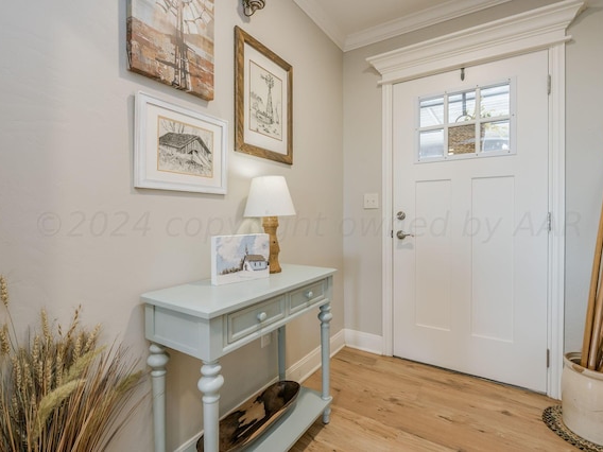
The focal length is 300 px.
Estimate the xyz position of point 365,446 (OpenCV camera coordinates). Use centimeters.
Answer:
(30, 102, 137)

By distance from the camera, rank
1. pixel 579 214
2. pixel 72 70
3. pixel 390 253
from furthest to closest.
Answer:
pixel 390 253
pixel 579 214
pixel 72 70

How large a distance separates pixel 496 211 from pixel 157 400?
2034mm

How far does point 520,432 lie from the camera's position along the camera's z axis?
1427 millimetres

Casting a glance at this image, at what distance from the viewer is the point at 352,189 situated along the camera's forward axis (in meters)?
2.36

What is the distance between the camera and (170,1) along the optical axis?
114cm

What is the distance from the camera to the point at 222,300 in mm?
986

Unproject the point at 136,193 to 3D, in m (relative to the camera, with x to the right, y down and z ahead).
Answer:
(-0.59, -0.12, 1.08)

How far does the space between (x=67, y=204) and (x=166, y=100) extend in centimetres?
52

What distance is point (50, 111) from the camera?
0.88 m

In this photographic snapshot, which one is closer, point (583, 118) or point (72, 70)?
point (72, 70)

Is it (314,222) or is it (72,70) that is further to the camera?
(314,222)

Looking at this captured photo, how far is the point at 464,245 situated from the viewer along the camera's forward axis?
195 cm

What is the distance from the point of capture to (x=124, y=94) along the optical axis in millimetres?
1040

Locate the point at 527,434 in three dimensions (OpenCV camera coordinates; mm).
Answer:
(1090, 1007, 1413)

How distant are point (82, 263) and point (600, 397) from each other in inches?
85.2

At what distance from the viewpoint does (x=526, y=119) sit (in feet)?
5.71

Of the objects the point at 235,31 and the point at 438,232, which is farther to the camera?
the point at 438,232

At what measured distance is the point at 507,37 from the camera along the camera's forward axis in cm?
175

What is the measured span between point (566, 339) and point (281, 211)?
177 centimetres

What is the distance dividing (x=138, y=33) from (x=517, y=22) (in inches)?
79.1

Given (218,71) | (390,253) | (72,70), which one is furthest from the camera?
(390,253)

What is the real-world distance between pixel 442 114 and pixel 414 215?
711 millimetres
